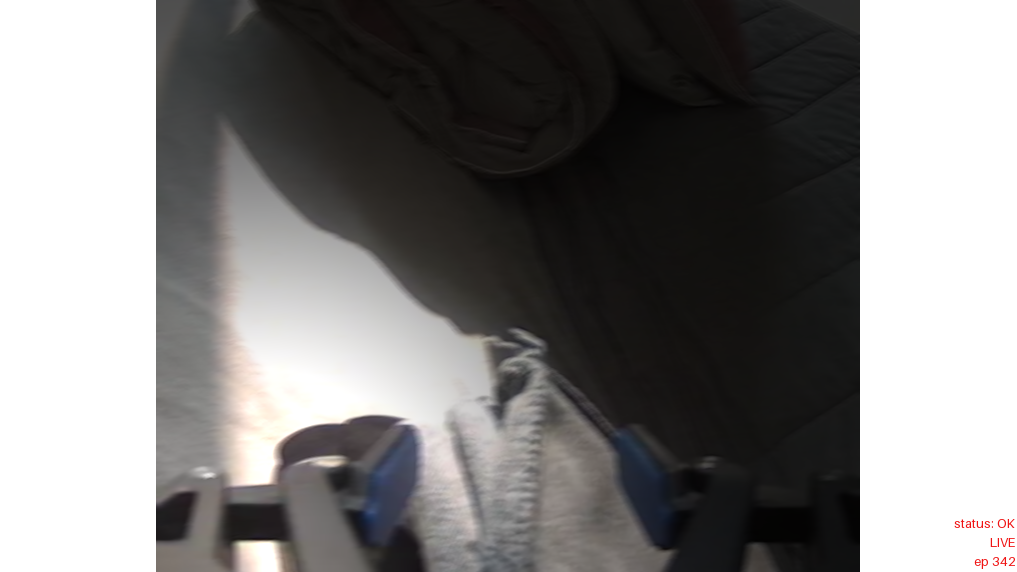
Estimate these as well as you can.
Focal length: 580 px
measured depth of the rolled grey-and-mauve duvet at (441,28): 25.3 inches.
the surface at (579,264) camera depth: 27.6 inches.
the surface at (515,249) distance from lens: 26.2 inches.
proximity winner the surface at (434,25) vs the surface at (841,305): The surface at (841,305).
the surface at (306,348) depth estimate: 11.9 inches.
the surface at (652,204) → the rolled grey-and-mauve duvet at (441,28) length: 13.6 inches.
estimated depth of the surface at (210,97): 14.7 inches.
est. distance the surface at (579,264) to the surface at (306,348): 17.7 inches.
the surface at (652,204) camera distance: 28.6 inches.
